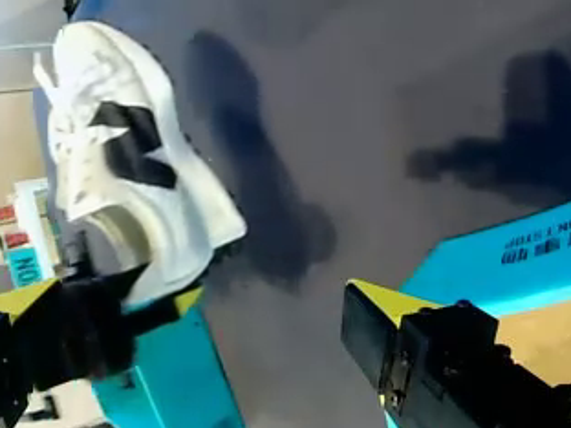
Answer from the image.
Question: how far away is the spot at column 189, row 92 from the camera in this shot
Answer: I'd estimate 50.7 centimetres.

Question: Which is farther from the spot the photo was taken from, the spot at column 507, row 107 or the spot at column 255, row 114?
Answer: The spot at column 255, row 114 is farther.

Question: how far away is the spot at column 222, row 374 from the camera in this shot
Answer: 62.2 centimetres.

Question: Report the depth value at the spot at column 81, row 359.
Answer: The camera is 21.4 centimetres from the spot at column 81, row 359.

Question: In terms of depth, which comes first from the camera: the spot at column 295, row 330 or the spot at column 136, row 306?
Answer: The spot at column 136, row 306.

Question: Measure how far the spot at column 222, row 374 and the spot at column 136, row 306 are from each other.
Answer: It's about 38.0 centimetres.

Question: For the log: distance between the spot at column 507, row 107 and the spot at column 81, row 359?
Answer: Estimated: 36.0 centimetres.

